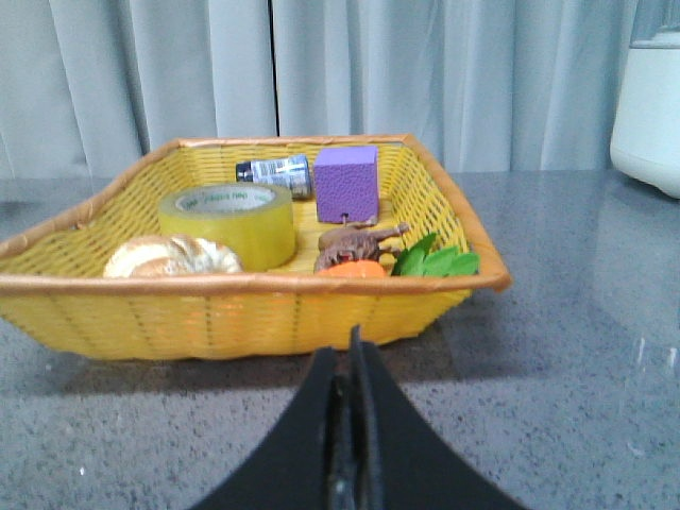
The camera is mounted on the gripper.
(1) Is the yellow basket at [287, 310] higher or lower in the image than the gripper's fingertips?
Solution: Higher.
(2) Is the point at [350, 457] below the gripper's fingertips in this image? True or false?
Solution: True.
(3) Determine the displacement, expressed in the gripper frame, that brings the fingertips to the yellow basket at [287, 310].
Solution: Left by 3.0 centimeters; down by 5.7 centimeters; forward by 14.3 centimeters.
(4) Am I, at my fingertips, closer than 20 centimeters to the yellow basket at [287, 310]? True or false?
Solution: True.
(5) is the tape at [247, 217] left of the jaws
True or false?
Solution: True.
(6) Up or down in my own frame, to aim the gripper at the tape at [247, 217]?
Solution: Down.
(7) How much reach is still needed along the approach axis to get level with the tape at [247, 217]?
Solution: 28.0 centimeters.
